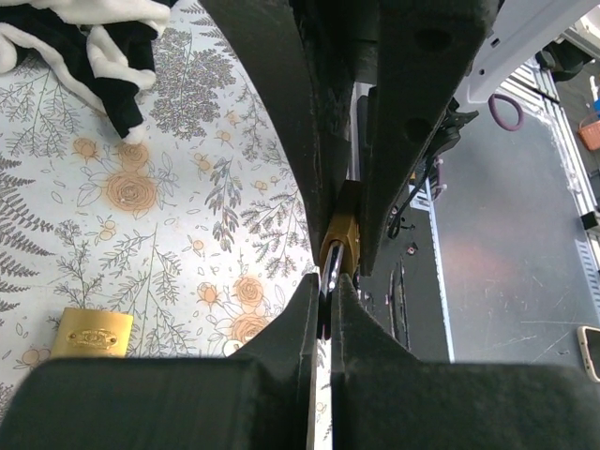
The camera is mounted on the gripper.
**Question:** From the camera, how far is the spot at (420, 317)?
**Answer:** ~17.9 inches

**Question:** Do you think the spot at (304, 68) or the spot at (83, 262) is closer to the camera?
**Answer:** the spot at (304, 68)

**Question:** Which of the spot at (281, 281) and the spot at (402, 152) is the camera farther from?
**Answer:** the spot at (281, 281)

**Question:** Find the depth of the spot at (90, 230).
**Answer:** ~13.9 inches

**Question:** How much is the distance from the spot at (281, 281) to the spot at (402, 152)?
**Answer:** ~12.0 inches

**Question:** how far away is the spot at (62, 41) from the camera in this shot
**Answer:** ~15.1 inches

**Question:** Could you work out the distance between the spot at (304, 68) and the spot at (62, 41)?
**Answer:** ~15.0 inches

**Question:** Give an estimate of the distance between the spot at (83, 262) and the spot at (420, 317).
**Answer:** ~13.5 inches

